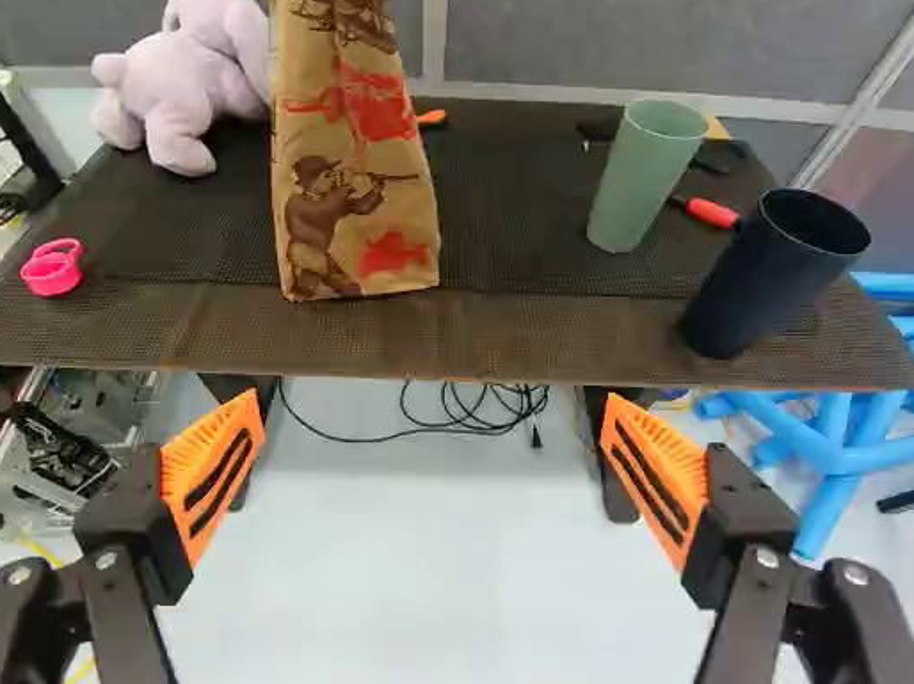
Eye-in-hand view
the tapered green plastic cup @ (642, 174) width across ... 7.8 cm
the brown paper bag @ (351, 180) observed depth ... 37.0 cm
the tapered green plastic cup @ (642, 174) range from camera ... 47.6 cm
